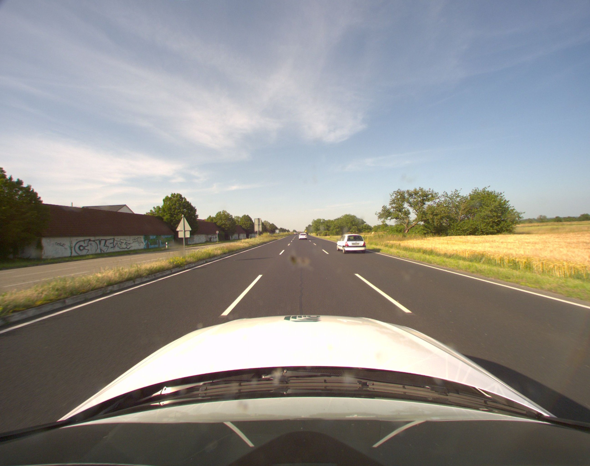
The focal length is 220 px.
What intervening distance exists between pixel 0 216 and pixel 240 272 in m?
26.8

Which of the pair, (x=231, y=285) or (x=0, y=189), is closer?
(x=231, y=285)

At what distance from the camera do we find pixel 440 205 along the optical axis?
32.3 metres

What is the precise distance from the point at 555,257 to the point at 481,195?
100.0 ft

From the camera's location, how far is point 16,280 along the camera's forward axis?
962 cm

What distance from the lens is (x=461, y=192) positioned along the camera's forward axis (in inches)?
1376

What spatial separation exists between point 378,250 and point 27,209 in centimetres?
3300

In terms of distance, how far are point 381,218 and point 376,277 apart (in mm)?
35793

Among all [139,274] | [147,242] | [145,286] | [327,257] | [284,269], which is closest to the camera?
[145,286]

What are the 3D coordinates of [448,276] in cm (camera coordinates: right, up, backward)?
(508, -149, -751)

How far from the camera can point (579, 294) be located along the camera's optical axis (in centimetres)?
492

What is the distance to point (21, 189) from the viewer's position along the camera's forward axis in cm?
2154

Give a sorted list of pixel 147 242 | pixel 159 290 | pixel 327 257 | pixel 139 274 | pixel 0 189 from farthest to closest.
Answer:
pixel 147 242 → pixel 0 189 → pixel 327 257 → pixel 139 274 → pixel 159 290

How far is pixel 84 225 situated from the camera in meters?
29.8

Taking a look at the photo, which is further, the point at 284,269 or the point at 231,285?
the point at 284,269

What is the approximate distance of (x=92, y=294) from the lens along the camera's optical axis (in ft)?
18.3

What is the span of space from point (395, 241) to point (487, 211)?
53.2 ft

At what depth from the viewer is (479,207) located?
1321 inches

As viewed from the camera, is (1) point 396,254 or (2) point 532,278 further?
(1) point 396,254

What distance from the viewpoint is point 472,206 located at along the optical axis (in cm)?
3497

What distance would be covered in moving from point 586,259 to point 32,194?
40.2 m

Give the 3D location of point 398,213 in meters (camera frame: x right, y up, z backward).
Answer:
(17.35, 3.12, -38.69)

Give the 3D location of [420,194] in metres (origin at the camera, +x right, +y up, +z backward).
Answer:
(19.26, 5.78, -34.96)
